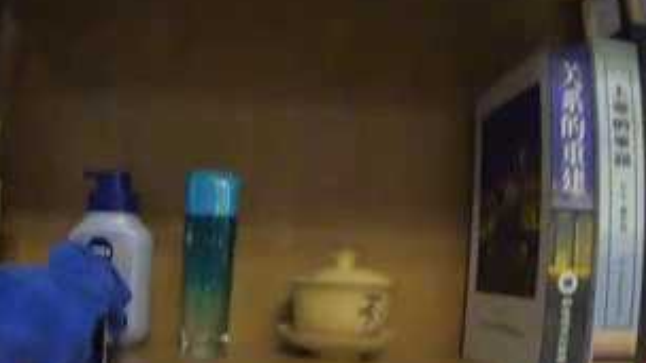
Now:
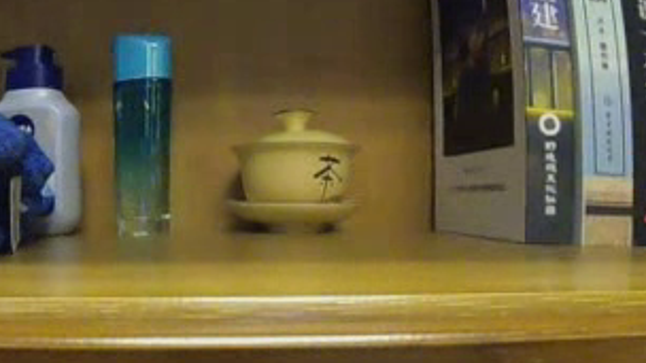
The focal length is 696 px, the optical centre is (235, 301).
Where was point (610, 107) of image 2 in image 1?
[624, 266]
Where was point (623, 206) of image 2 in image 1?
[626, 356]
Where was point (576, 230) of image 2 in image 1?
out of view
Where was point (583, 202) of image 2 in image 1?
[590, 353]
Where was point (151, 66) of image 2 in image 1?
[221, 204]
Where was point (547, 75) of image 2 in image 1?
[570, 237]
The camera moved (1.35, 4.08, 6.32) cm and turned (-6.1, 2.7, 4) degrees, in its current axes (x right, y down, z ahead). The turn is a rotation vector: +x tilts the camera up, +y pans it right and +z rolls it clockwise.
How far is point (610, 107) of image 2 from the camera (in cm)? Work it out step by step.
Match in image 1: (624, 266)
Lens distortion: too large to triangulate
Estimated depth ≈ 33.9 cm
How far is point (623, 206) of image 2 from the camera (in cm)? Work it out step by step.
Match in image 1: (626, 356)
Lens distortion: too large to triangulate
Estimated depth ≈ 34.9 cm
